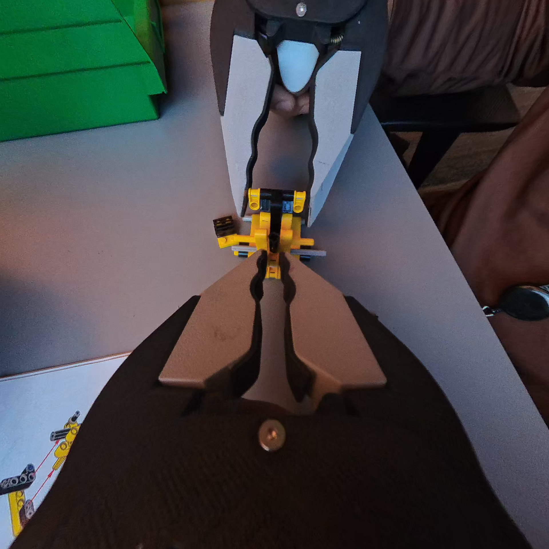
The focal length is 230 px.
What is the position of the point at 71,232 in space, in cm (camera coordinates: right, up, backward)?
(-16.9, 3.5, -19.2)

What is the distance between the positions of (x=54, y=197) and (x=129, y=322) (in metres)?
0.140

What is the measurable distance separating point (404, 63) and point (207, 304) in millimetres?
324

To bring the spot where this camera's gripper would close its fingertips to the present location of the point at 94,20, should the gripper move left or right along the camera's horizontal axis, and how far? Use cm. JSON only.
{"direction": "left", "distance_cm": 12.2}

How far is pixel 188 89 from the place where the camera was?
0.823ft

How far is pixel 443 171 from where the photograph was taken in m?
1.168

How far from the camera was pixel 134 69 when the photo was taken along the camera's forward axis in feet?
0.619

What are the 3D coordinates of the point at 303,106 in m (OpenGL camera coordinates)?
(0.024, 0.137, -0.188)

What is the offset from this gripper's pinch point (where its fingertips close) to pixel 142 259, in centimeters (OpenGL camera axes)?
(-10.5, -0.3, -3.2)

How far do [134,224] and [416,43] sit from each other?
0.322 meters

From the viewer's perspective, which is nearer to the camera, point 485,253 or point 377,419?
point 377,419

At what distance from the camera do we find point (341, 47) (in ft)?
0.426

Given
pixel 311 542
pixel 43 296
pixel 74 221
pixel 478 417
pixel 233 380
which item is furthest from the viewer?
pixel 74 221

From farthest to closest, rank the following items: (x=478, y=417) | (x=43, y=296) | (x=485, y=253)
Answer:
(x=485, y=253)
(x=43, y=296)
(x=478, y=417)

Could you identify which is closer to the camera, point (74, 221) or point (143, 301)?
point (143, 301)

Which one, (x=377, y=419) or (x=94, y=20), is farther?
(x=94, y=20)

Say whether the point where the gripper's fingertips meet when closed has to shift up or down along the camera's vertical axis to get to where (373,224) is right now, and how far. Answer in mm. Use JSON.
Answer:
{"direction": "up", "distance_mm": 28}

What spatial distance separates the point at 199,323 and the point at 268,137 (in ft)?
0.702

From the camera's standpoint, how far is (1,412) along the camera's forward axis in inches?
5.74

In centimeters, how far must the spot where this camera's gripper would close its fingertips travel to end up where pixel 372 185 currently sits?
12.6

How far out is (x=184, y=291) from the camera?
0.176 m

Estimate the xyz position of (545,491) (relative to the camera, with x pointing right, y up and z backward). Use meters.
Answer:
(0.161, -0.129, -0.137)

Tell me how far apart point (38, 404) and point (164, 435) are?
168 millimetres

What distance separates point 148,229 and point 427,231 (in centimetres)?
23.6

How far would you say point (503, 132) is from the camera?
1.233 metres

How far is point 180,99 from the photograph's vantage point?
24.6 centimetres

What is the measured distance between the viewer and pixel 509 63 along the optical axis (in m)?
0.250
